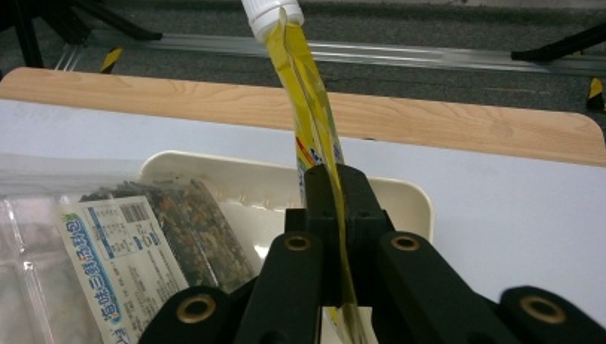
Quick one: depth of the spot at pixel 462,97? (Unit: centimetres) 107.1 centimetres
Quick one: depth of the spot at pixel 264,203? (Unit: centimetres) 32.8 centimetres
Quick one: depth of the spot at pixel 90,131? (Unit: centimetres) 40.3 centimetres
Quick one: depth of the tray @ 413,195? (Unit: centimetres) 24.0 centimetres
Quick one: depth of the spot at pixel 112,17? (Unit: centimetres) 126.1 centimetres
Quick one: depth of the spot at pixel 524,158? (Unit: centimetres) 32.7 centimetres
